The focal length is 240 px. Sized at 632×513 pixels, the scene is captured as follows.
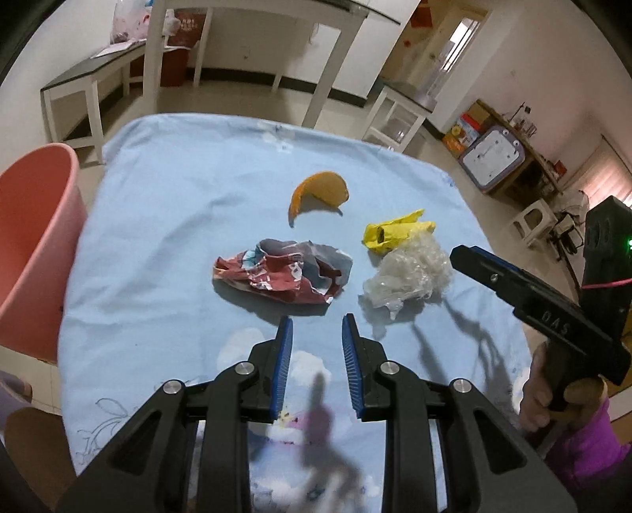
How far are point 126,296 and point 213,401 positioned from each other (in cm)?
12.3

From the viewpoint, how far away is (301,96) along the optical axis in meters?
1.587

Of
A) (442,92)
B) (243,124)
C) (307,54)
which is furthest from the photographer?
(442,92)

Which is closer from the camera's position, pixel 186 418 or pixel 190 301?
pixel 186 418

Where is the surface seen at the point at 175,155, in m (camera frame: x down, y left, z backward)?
(-0.108, 0.146, -0.204)

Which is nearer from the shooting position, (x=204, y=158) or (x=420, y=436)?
(x=420, y=436)

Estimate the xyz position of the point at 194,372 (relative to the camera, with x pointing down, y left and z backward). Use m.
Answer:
(0.070, 0.075, -0.125)

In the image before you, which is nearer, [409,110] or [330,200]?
[330,200]

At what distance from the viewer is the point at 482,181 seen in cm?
191.4

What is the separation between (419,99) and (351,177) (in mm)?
1343

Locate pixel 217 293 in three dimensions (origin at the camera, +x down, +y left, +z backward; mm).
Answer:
(23, 68, -158)

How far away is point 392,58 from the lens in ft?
7.494

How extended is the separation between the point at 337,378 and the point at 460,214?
1.073ft

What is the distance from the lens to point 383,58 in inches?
56.91

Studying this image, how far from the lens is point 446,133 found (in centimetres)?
221.6

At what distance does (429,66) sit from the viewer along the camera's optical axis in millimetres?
2212

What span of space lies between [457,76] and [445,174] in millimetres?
2694

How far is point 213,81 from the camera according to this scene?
1352 mm

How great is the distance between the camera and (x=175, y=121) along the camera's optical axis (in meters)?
0.215

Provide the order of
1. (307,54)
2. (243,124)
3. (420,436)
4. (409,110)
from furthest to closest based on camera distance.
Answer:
(307,54) → (409,110) → (243,124) → (420,436)

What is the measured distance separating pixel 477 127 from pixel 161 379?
2869 mm

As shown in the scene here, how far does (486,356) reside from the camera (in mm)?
206

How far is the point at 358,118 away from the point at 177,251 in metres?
1.961
